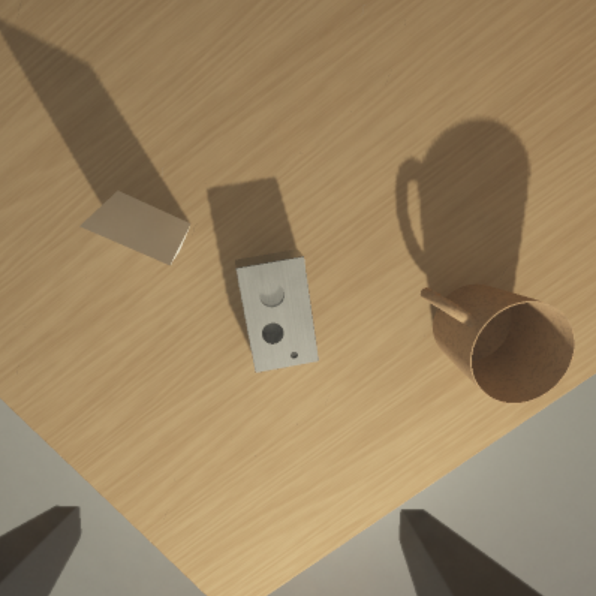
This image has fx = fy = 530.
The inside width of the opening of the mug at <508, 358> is 0.086 m.
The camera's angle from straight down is 15 degrees.
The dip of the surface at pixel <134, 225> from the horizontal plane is 76 degrees.
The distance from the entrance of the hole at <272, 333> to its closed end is 0.031 m.
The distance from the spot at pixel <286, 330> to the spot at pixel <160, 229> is 0.132 m.
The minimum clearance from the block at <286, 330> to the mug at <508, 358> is 0.095 m.
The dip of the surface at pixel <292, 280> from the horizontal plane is 0 degrees.
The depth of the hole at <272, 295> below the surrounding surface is 0.007 m.
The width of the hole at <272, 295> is 0.021 m.
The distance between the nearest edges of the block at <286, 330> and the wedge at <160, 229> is 0.048 m.
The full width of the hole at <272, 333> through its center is 0.019 m.
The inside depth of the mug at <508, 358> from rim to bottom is 0.090 m.
